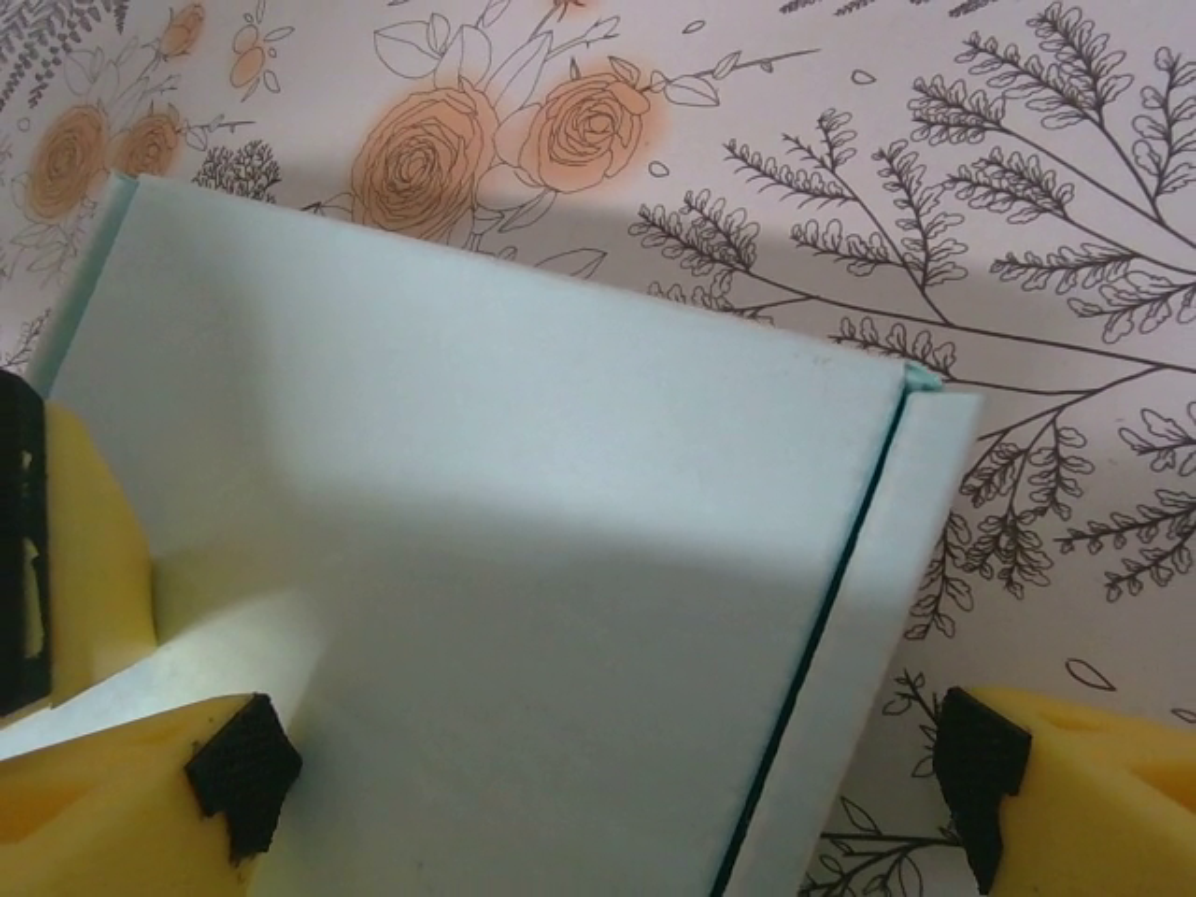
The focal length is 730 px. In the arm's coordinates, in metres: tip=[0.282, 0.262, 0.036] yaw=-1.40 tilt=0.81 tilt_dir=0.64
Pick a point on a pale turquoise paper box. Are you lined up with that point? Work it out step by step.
Pale turquoise paper box: pixel (557, 552)
Going straight down, the gripper lands at: (612, 726)
Offset right in the image ~ -0.003 m
Offset up in the image ~ 0.022 m
Image right, in the arm's axes = (cos(yaw), sin(yaw)) = (cos(-1.40), sin(-1.40)) = (0.170, -0.985)
Image up, in the arm's axes = (-sin(yaw), cos(yaw)) = (0.985, 0.170)
Move = offset right * image right + offset up * image up = -0.003 * (0.170, -0.985) + 0.022 * (0.985, 0.170) = (0.021, 0.007) m
Target = tip + move = (0.282, 0.262) + (0.021, 0.007) = (0.303, 0.269) m
Distance to move = sqrt(0.021**2 + 0.007**2) = 0.022 m
Lined up (within 0.02 m)? 0.022 >= 0.02, so no
